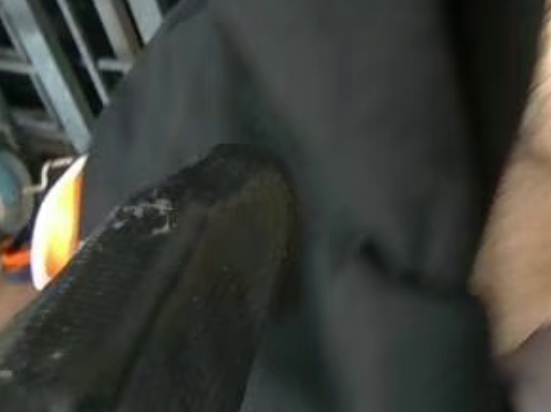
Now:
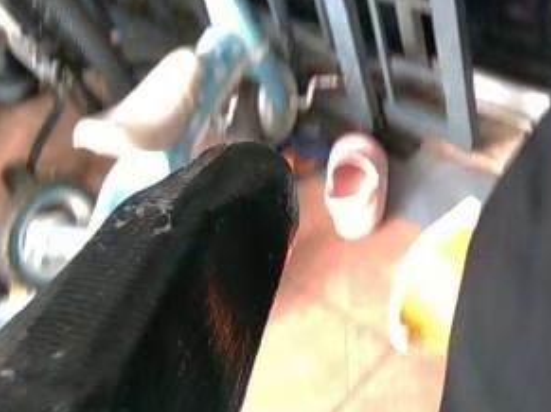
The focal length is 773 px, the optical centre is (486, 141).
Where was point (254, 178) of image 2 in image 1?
on the gripper
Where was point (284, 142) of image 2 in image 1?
[21, 237]
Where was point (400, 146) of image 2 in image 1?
hidden
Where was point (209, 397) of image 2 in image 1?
on the gripper
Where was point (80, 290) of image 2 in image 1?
on the gripper
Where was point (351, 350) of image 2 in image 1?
out of view
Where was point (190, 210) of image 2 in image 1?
on the gripper
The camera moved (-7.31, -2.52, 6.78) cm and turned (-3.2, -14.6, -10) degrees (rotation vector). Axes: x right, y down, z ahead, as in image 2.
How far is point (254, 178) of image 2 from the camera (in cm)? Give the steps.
Same point in image 1: it moves with the camera, so can't triangulate
Depth by eye ≈ 8.9 cm
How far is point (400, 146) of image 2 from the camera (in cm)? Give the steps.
Same point in image 1: hidden, so can't triangulate
Depth by eye ≈ 126.3 cm
